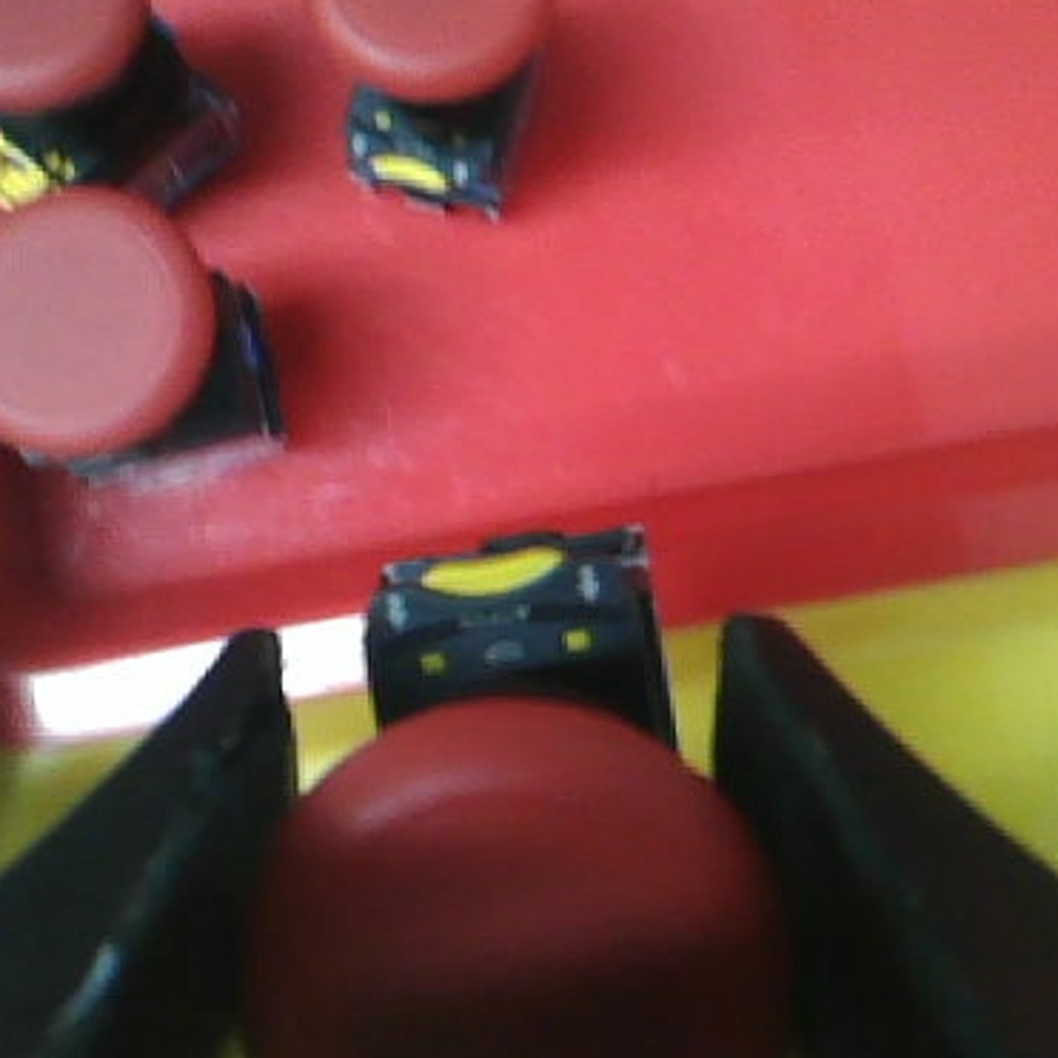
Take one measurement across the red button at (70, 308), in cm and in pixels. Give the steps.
Real span ≈ 3.7 cm
Edges: (37, 203), (116, 448)
Span in the image = √((116 - 37)² + (448 - 203)²) = 257 px
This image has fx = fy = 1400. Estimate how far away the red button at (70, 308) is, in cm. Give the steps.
Depth = focal length × real span / span in the image = 1400 × 3.7 / 257 = 20.2 cm
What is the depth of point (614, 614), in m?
0.11
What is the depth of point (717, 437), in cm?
27.2
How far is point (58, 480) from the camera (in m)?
0.27
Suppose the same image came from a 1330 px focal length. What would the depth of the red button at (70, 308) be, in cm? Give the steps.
Depth = focal length × real span / span in the image = 1330 × 3.7 / 257 = 19.1 cm
